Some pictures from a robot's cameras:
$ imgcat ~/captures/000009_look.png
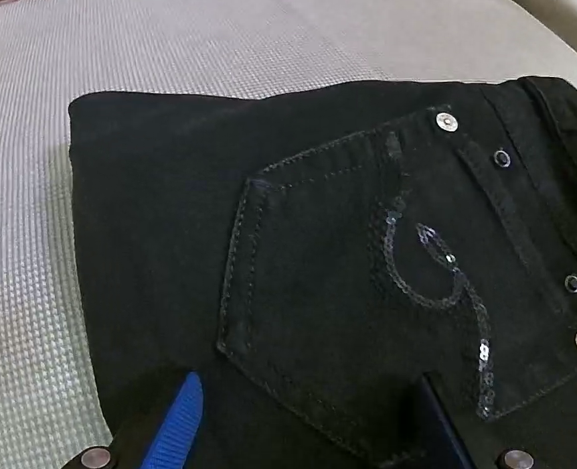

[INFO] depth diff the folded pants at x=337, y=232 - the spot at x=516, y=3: -15.4 in
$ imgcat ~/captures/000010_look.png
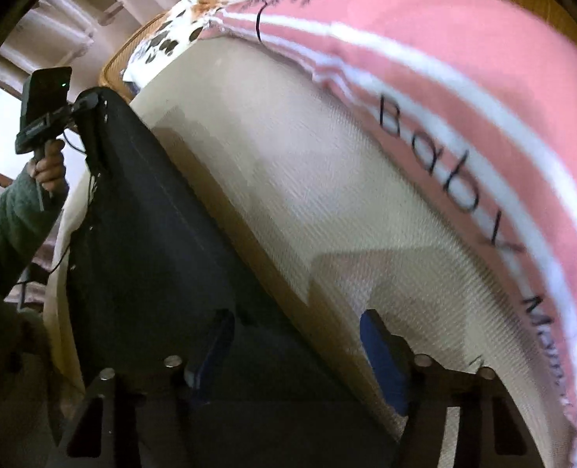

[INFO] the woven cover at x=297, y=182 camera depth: 6.6 in
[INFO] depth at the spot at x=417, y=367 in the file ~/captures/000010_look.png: 2.5 in
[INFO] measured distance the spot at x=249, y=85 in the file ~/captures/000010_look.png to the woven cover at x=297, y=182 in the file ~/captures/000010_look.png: 6.0 in
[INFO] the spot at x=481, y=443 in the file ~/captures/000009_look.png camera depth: 2.9 in
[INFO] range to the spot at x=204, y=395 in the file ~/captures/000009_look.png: 4.6 in
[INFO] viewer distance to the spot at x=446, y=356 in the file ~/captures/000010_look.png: 3.8 in
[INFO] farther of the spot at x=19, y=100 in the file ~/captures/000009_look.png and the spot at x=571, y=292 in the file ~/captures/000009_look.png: the spot at x=19, y=100 in the file ~/captures/000009_look.png
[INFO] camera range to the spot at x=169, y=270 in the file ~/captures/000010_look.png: 6.8 in
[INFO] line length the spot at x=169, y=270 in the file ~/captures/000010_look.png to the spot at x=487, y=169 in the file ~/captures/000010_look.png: 8.1 in
